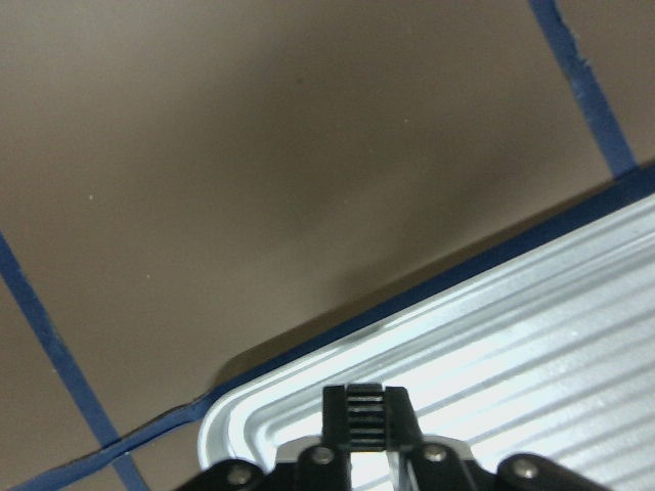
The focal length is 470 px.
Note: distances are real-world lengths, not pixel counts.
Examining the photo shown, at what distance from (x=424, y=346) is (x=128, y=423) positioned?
0.133 metres

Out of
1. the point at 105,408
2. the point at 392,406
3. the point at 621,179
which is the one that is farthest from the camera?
the point at 105,408

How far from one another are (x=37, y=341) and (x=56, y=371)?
0.016m

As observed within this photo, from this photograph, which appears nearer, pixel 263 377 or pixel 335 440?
pixel 335 440

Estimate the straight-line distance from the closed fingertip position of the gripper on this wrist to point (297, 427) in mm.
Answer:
51

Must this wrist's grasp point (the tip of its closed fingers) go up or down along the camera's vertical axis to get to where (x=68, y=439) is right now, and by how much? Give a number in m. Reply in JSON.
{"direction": "down", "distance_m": 0.029}

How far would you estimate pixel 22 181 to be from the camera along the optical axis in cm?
20.1

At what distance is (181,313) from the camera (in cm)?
20.1

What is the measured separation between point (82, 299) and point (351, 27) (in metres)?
0.159

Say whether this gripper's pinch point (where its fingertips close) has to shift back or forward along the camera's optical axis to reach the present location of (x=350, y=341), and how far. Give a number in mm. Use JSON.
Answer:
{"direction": "forward", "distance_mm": 32}

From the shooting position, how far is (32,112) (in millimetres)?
198

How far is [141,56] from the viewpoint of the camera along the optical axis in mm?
191

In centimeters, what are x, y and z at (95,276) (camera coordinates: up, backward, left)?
(-1.5, -20.2, 10.2)

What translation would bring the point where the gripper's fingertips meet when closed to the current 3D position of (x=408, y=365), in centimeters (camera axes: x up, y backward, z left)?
(1.0, -3.3, -2.0)

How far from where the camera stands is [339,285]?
0.636 ft

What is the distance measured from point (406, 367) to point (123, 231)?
0.131 m

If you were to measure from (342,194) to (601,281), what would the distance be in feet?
0.348

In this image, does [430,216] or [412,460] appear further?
[430,216]

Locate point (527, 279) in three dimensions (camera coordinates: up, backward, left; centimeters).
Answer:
(-1.5, -18.4, -7.6)

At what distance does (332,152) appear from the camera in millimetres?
189

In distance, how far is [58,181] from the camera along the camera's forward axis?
20.0 centimetres

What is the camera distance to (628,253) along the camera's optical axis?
0.592 feet

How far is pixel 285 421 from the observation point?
19.9 centimetres

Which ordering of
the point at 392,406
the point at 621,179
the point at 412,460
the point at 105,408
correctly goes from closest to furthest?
the point at 412,460
the point at 392,406
the point at 621,179
the point at 105,408

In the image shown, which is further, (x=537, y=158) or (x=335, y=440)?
(x=537, y=158)

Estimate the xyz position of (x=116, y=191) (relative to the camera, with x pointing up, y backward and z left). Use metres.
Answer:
(0.021, -0.198, 0.091)

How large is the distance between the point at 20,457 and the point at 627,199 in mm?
282
